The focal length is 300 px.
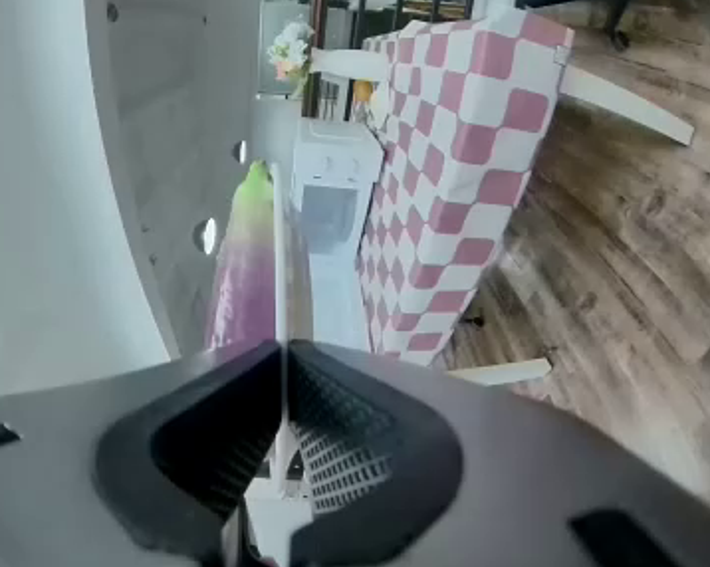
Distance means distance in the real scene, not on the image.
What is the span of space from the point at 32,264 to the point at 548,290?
3414 mm

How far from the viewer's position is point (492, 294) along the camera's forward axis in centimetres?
151.5

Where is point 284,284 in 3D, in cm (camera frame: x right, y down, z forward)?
(-2.7, 0.1, 11.4)

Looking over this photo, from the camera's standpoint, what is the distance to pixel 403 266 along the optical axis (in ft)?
2.250

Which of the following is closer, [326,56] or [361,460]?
[361,460]

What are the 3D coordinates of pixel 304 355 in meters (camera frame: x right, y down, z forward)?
(-0.016, 0.025, 0.103)

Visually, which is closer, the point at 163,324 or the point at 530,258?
the point at 530,258

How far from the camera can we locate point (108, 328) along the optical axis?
2352 mm

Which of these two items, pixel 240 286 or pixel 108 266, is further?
pixel 108 266

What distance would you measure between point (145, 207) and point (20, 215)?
1842 millimetres

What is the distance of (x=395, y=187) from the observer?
2.393ft

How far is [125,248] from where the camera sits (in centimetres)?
172.3

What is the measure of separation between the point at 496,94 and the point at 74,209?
2320 mm

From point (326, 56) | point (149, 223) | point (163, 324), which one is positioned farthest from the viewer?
point (149, 223)

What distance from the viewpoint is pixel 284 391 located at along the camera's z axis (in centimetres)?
11.2

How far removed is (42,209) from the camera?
134.9cm

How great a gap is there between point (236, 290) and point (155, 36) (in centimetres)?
396.9

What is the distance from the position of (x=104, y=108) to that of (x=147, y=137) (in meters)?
2.043

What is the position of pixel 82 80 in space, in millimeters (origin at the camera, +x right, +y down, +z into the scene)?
(-1379, -965, 886)

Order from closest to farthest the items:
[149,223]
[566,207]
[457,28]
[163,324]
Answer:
[457,28] < [566,207] < [163,324] < [149,223]

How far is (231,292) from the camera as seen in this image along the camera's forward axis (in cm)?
12.1

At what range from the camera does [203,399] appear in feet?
0.230

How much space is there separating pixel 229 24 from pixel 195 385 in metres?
5.281
